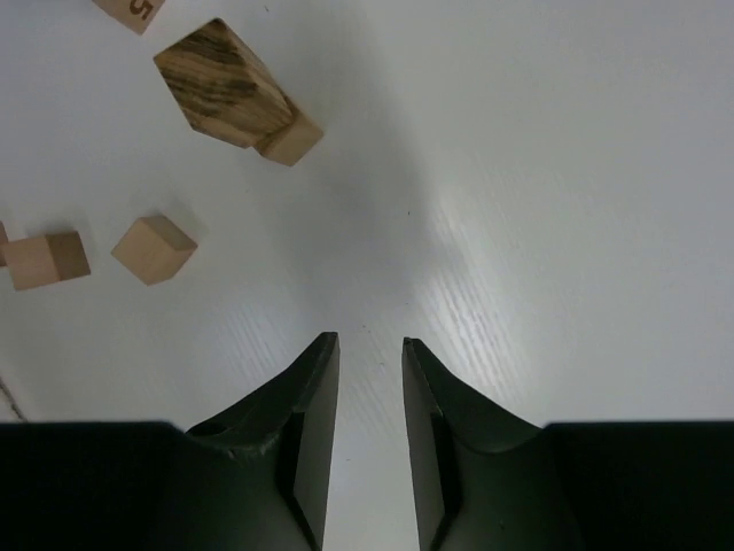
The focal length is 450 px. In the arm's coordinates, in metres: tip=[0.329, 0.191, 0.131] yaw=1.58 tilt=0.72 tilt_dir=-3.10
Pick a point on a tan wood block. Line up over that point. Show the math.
Tan wood block: at (231, 100)
Going straight down, the gripper lands at: (375, 285)
Gap right in the picture ≈ -0.050 m
Gap up in the picture ≈ 0.084 m
Picture right, in the arm's axes = (cos(yaw), sin(yaw)) = (cos(1.58), sin(1.58)) = (-0.009, 1.000)
Picture up, in the arm's axes = (-sin(yaw), cos(yaw)) = (-1.000, -0.009)
Move = gap right * picture right + gap up * picture up = -0.050 * (-0.009, 1.000) + 0.084 * (-1.000, -0.009) = (-0.084, -0.051) m
Target = tip + move = (0.329, 0.191) + (-0.084, -0.051) = (0.245, 0.140) m
Length of the move = sqrt((-0.084)^2 + (-0.051)^2) = 0.098 m
Lined up already (within 0.02 m)? 0.098 >= 0.02, so no
